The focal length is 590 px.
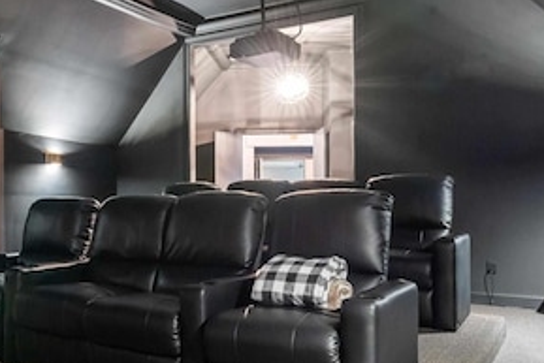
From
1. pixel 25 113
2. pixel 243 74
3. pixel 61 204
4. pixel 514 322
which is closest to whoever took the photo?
pixel 61 204

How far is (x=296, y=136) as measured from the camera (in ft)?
30.9

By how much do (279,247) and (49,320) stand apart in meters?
1.39

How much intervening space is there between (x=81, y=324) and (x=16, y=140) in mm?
4257

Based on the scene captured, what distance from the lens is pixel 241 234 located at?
11.5 feet

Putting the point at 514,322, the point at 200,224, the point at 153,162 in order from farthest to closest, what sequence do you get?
1. the point at 153,162
2. the point at 514,322
3. the point at 200,224

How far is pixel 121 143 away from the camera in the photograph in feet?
27.0

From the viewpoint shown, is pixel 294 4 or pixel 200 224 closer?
pixel 200 224

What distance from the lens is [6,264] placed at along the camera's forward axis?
4188 mm

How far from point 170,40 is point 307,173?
3701 millimetres

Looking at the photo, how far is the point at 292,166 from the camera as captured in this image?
423 inches

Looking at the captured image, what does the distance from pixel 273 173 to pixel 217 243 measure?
7187 mm

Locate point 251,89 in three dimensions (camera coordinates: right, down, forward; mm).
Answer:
(-385, -1464, 9673)

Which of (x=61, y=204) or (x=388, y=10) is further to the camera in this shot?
(x=388, y=10)

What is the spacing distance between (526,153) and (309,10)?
2.63 meters

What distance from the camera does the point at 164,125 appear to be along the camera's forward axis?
25.7 ft

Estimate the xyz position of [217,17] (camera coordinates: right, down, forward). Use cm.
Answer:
(-70, -200, 736)

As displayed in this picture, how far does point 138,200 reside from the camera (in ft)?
12.9

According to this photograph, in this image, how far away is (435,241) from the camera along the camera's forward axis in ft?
14.6

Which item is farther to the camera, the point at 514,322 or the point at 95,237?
the point at 514,322

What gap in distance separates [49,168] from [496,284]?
5053mm

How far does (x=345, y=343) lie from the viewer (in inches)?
99.1

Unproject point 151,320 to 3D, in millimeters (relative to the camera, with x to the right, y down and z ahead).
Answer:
(-603, 696, 2881)
